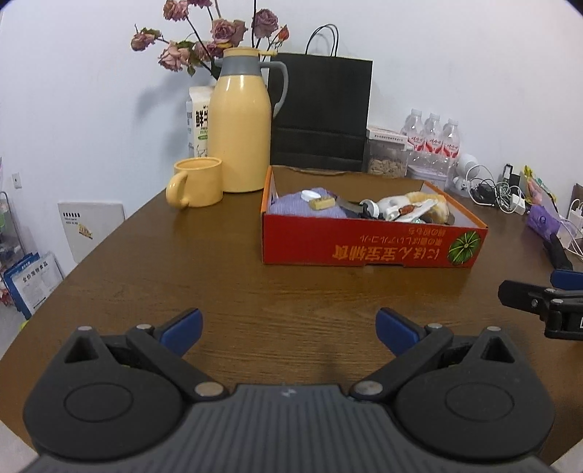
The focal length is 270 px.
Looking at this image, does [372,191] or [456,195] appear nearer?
[372,191]

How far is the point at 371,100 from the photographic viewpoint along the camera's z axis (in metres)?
0.681

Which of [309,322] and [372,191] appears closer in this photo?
[309,322]

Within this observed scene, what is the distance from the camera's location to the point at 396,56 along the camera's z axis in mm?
603

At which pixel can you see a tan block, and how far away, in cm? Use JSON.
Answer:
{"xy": [323, 203], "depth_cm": 37.5}

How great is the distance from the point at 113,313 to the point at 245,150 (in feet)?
1.315

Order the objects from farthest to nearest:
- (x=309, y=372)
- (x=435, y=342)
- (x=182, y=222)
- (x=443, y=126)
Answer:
1. (x=443, y=126)
2. (x=182, y=222)
3. (x=309, y=372)
4. (x=435, y=342)

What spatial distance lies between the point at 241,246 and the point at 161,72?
69.9cm

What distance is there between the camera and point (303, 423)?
1.87 inches

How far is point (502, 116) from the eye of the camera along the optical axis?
63.3 cm

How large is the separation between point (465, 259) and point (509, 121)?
0.723 meters

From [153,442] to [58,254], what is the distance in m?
1.569

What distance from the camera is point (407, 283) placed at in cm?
32.1

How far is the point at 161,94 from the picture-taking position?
0.698 m

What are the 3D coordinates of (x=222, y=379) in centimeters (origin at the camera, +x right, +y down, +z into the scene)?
(-5.5, 11.2, 19.8)

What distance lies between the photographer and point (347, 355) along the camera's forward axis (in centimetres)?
22.8

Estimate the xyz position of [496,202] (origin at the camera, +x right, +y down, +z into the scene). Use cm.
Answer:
(65.4, -12.7, 67.2)

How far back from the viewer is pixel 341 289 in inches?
12.20
